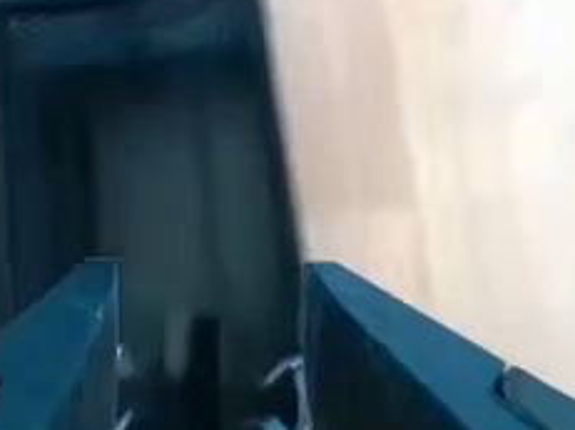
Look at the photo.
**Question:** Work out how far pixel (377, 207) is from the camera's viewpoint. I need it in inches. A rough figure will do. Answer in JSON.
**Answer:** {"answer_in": 7}

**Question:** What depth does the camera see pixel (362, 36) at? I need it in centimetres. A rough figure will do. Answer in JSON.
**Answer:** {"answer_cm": 19}

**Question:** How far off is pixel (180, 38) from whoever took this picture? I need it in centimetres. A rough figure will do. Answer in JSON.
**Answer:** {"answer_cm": 18}

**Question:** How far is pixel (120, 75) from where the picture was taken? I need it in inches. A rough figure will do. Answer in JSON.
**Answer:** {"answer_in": 7}

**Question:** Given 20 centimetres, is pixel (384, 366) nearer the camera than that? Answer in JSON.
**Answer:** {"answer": true}

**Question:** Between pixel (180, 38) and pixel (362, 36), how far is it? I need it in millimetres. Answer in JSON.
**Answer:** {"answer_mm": 43}

